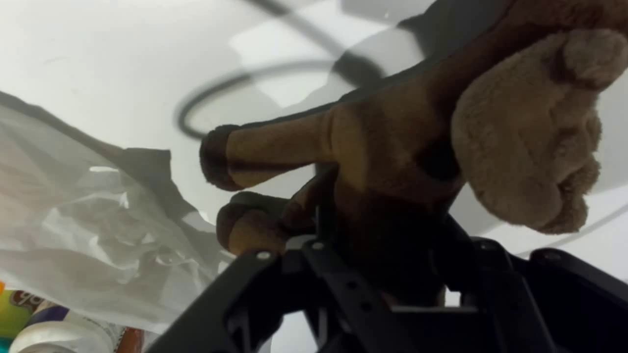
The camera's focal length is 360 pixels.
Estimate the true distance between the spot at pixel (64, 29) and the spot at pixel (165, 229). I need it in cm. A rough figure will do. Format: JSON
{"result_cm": 11}
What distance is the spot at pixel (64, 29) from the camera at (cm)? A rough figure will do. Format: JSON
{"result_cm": 16}
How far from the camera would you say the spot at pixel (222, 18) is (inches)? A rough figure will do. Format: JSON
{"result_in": 6}
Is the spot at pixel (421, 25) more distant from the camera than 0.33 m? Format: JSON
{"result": false}
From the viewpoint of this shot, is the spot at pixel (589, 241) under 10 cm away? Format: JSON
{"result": false}
